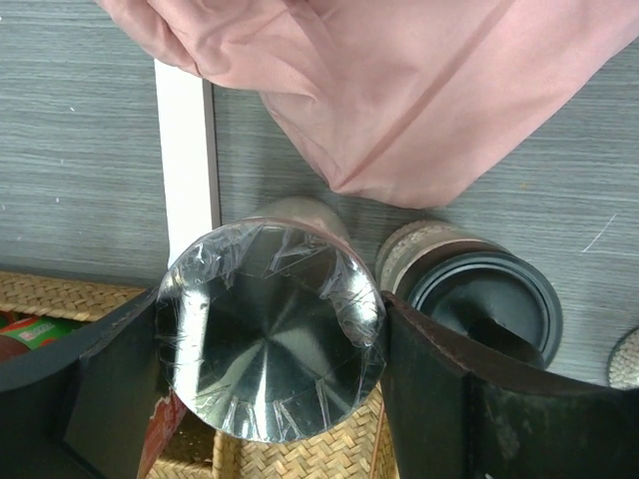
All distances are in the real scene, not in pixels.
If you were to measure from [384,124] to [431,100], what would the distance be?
33 millimetres

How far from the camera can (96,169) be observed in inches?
11.00

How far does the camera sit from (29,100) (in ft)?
0.897

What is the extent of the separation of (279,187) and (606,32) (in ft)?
0.634

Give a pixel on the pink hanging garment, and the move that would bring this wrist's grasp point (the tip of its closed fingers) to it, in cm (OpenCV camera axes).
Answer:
(376, 90), offset (4.9, -10.1, 9.1)

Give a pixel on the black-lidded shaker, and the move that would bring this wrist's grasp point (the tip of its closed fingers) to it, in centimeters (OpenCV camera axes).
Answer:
(481, 299), offset (7.9, 0.3, 2.2)

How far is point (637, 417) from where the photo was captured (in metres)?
0.047

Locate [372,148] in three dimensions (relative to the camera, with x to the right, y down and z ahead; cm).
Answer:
(3.0, -5.2, 25.2)

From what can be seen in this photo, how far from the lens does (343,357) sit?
0.121 meters

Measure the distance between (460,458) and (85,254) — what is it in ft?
0.930

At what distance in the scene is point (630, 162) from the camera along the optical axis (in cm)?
26.9

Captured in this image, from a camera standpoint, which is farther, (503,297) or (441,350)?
(503,297)

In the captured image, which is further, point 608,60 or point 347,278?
point 608,60

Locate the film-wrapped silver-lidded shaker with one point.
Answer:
[272,359]

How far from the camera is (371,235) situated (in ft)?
0.921

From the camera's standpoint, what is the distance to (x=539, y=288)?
0.561 feet

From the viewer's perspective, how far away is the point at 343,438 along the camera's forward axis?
0.985ft

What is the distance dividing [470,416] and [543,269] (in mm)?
232

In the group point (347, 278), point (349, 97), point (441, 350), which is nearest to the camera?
point (441, 350)

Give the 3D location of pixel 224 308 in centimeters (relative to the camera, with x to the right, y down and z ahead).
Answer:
(-2.7, 2.0, 12.0)
